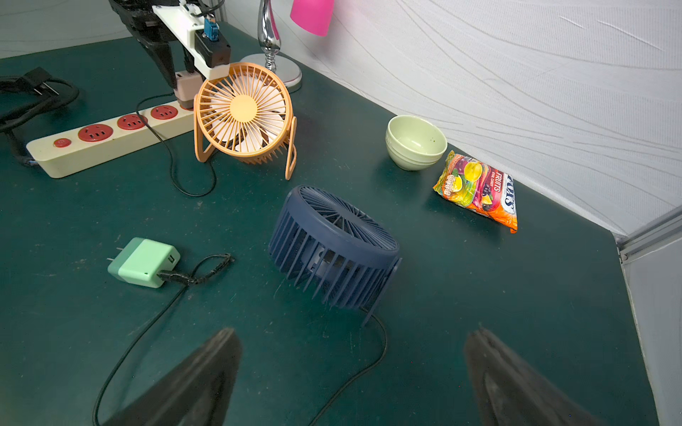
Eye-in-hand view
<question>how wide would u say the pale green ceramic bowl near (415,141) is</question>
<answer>about 12.0 centimetres</answer>
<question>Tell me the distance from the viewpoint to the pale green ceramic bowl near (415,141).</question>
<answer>about 49.7 centimetres</answer>
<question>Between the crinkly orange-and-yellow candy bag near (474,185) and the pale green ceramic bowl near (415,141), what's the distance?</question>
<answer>about 14.2 centimetres</answer>
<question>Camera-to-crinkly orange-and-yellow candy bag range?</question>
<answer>about 43.2 centimetres</answer>
